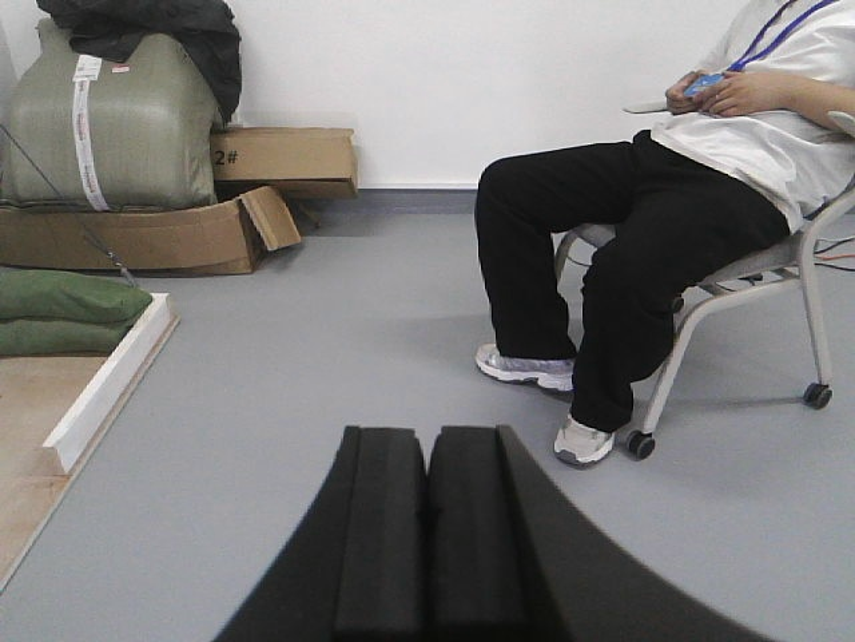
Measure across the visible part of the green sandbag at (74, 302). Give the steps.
Actual size ≈ 13.3 cm
Edge pixels: (74, 320), (76, 272)
Size in the image = sqrt((76 - 74)^2 + (320 - 272)^2) = 48 px
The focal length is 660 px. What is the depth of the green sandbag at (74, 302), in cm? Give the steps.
Distance from the camera = focal length * actual size / size in the image = 660 * 13.3 / 48 = 182.9 cm
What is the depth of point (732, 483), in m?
1.355
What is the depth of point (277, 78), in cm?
241.4
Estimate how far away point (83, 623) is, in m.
1.088
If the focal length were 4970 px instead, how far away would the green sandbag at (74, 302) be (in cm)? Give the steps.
Distance from the camera = focal length * actual size / size in the image = 4970 * 13.3 / 48 = 1377.1 cm
